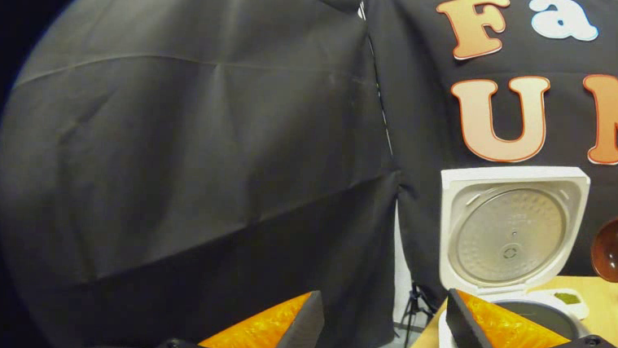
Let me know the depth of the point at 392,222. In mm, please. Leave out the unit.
1015
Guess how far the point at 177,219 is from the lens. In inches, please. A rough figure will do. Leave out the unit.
17
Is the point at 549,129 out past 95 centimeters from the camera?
Nope.
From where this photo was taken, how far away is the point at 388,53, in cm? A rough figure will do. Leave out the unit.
93
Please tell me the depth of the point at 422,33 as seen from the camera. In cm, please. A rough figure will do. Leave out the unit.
81
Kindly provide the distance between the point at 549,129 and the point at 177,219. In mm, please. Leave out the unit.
976
